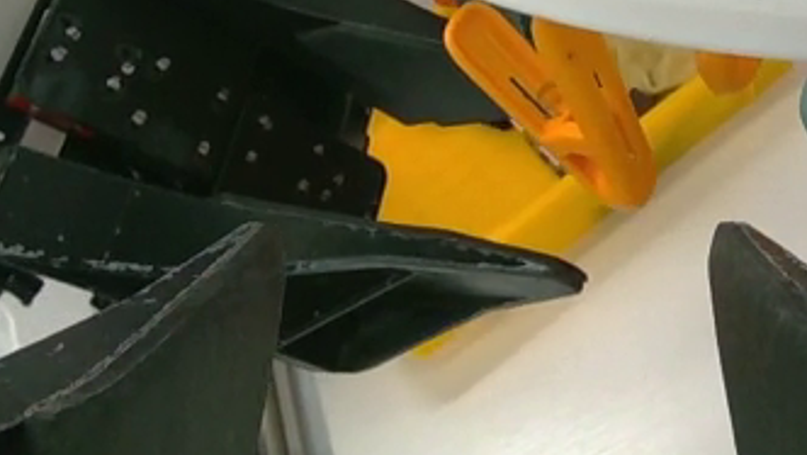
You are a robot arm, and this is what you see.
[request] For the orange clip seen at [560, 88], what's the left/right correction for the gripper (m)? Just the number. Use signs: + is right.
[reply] 0.012
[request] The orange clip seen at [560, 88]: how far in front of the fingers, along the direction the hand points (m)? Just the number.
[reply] 0.047
